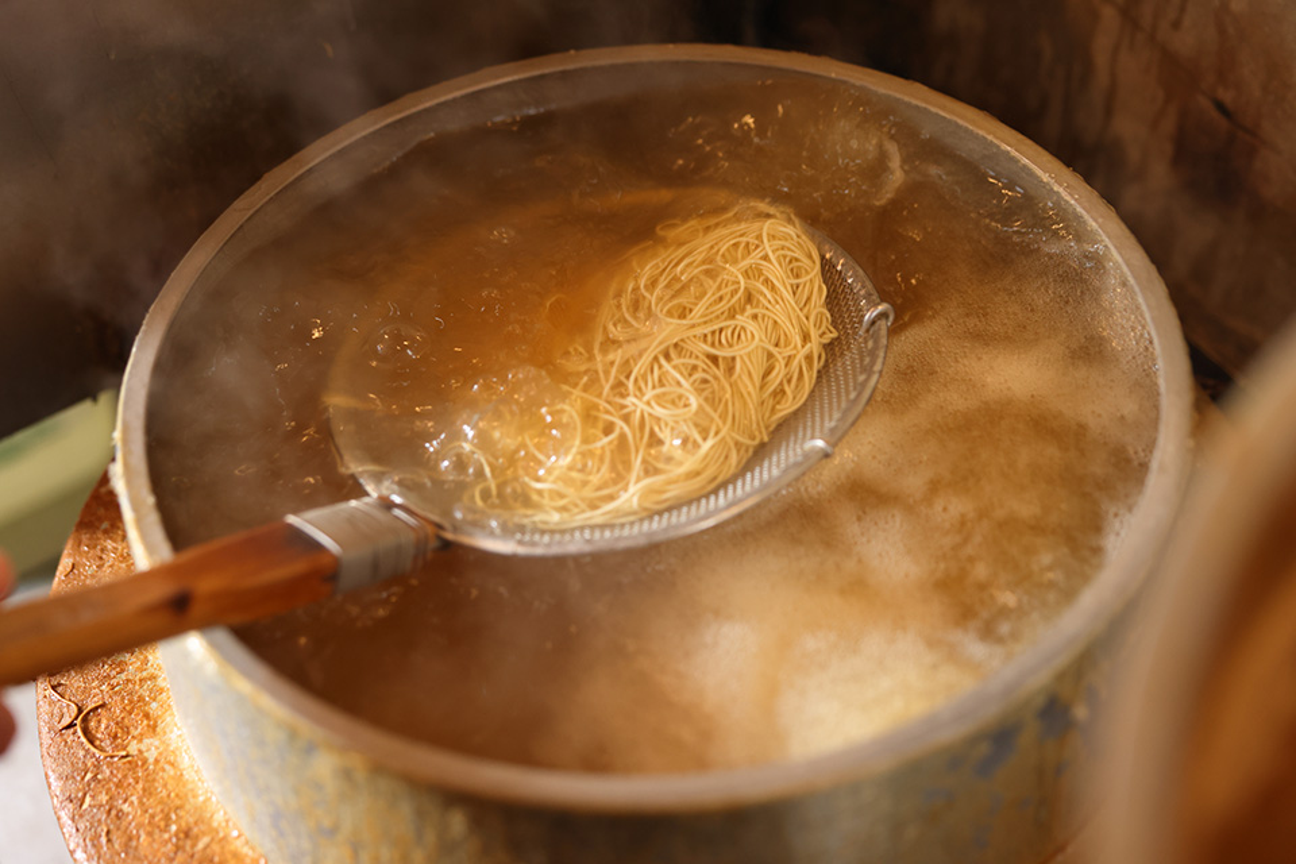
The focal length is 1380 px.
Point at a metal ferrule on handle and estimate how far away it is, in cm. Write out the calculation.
Position in the image: (367, 539)
Endpoints: (284, 520), (436, 547)
Size in the image = sqrt((436 - 284)^2 + (547 - 520)^2) = 154 px
Actual size: about 5.6 cm
Depth = focal length * actual size / size in the image = 1380 * 5.6 / 154 = 50.2 cm
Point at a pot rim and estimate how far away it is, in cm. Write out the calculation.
Position in the image: (712, 782)
Endpoints: (128, 515), (1181, 466)
Size in the image = sqrt((1181 - 128)^2 + (515 - 466)^2) = 1054 px
Actual size: about 35.0 cm
Depth = focal length * actual size / size in the image = 1380 * 35.0 / 1054 = 45.8 cm
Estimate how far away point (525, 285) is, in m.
0.661
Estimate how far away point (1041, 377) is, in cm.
58.4
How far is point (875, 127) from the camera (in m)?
0.666
